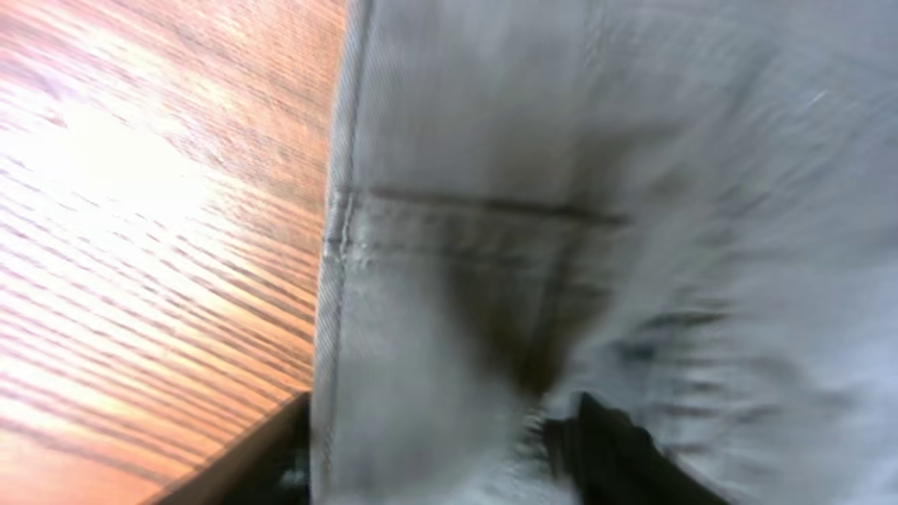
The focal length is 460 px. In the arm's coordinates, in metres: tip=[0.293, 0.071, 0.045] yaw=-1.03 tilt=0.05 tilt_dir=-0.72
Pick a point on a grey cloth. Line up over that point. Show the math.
Grey cloth: pixel (612, 232)
Going straight down, the gripper lands at: (439, 287)
Gap right in the picture: about 0.052 m
Gap up in the picture: about 0.019 m
Picture right, in the arm's axes = (cos(yaw), sin(yaw)) = (cos(-1.03), sin(-1.03)) = (0.515, -0.857)
Picture up, in the arm's axes = (-sin(yaw), cos(yaw)) = (0.857, 0.515)
Move = gap right * picture right + gap up * picture up = 0.052 * (0.515, -0.857) + 0.019 * (0.857, 0.515) = (0.043, -0.035) m
New position = tip + move = (0.293, 0.071) + (0.043, -0.035) = (0.336, 0.036) m
Distance to move = sqrt(0.043^2 + (-0.035)^2) = 0.055 m
Lined up before the move (within 0.02 m)? 0.055 >= 0.02, so no
